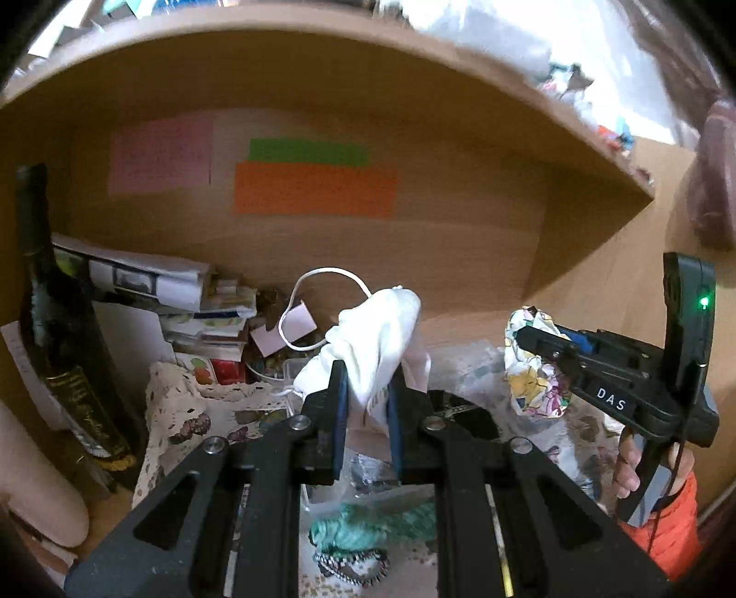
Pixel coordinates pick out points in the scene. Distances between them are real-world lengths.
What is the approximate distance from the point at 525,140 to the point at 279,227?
309 mm

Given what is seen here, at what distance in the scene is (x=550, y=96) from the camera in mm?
125

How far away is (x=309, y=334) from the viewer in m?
0.352

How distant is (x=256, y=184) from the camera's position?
0.293 meters

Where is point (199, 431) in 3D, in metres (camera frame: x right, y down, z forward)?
(-0.179, 0.142, 0.238)

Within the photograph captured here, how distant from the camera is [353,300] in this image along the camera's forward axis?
0.407 metres

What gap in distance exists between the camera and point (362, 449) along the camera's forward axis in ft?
0.413

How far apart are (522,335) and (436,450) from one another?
165mm

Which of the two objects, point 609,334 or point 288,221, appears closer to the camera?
point 609,334

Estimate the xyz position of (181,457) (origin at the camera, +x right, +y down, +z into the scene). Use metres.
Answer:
(-0.185, 0.159, 0.202)

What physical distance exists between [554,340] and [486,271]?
315mm

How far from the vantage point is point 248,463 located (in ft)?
0.211

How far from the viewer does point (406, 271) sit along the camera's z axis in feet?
1.360

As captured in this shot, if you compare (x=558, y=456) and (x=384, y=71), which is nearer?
(x=384, y=71)

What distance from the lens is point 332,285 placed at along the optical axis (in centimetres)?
38.6

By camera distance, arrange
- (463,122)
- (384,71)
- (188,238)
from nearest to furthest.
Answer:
(384,71) → (463,122) → (188,238)

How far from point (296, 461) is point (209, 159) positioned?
1.058 feet

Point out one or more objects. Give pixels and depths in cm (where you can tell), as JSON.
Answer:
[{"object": "floral fabric scrunchie", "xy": [533, 376], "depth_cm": 17.9}, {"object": "white drawstring pouch", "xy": [375, 343], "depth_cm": 11.5}, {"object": "clear plastic box", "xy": [325, 497]}, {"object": "dark bottle", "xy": [60, 331]}, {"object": "butterfly tablecloth", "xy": [193, 414], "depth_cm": 23.3}]
